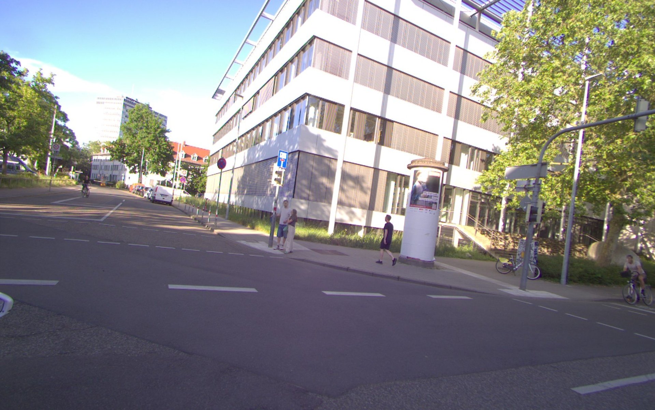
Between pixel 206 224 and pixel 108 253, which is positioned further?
pixel 206 224

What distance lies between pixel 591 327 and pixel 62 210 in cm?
1998

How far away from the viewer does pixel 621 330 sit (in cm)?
738

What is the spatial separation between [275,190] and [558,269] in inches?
733

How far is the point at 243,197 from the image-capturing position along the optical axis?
35.3 meters

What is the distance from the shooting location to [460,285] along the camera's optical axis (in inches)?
417

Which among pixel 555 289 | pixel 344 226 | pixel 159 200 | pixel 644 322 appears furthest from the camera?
pixel 159 200

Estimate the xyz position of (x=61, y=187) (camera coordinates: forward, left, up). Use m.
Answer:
(37.12, 29.44, 2.85)

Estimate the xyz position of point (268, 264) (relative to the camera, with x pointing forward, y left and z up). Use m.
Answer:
(9.42, 1.69, -1.36)

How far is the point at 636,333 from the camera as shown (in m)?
7.34

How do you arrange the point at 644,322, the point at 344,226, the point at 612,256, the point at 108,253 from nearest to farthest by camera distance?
the point at 108,253 < the point at 644,322 < the point at 612,256 < the point at 344,226

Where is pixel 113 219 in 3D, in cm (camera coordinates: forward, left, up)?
(1462, 936, -22)

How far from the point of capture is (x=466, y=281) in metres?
11.8

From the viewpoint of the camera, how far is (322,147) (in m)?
23.2

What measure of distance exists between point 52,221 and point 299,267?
28.9 ft

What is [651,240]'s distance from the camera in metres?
37.0

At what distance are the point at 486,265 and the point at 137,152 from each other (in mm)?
79335

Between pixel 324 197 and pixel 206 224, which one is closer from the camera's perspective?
pixel 206 224

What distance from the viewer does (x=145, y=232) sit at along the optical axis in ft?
39.3

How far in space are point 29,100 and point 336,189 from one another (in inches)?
1102

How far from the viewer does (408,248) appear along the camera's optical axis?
1354cm

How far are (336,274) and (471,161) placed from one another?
89.2 ft

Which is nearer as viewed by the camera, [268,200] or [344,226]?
[268,200]
